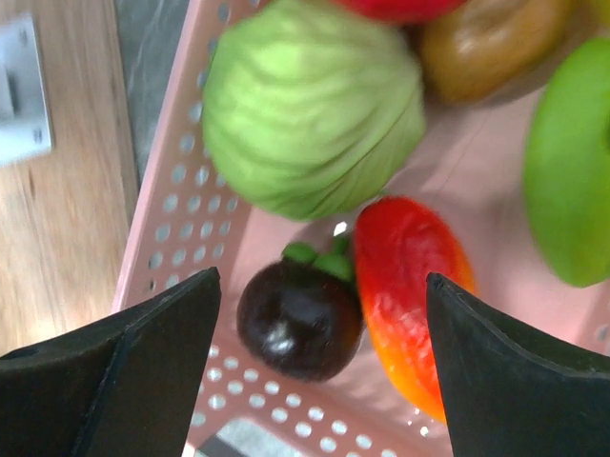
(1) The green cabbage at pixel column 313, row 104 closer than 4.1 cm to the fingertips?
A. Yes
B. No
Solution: B. No
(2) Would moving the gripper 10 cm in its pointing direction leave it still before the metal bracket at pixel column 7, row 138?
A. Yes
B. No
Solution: A. Yes
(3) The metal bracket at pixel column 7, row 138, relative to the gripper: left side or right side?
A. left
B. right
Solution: A. left
